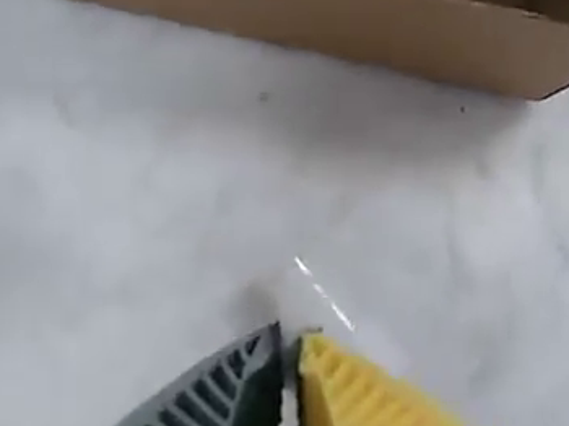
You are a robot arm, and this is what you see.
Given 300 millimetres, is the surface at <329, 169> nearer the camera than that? Yes.
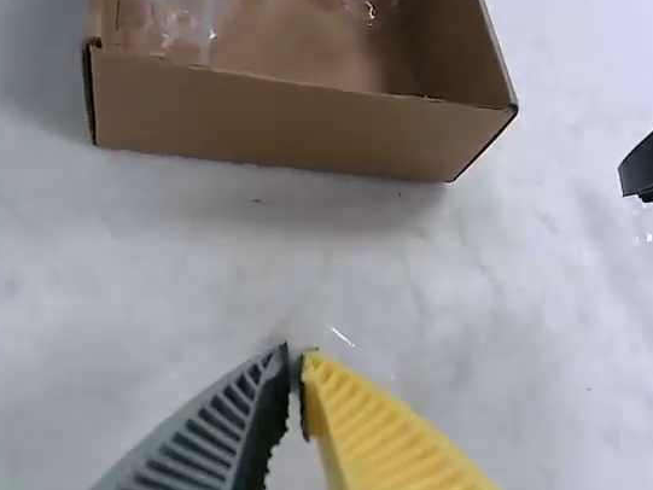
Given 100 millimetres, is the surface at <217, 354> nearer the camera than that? No.
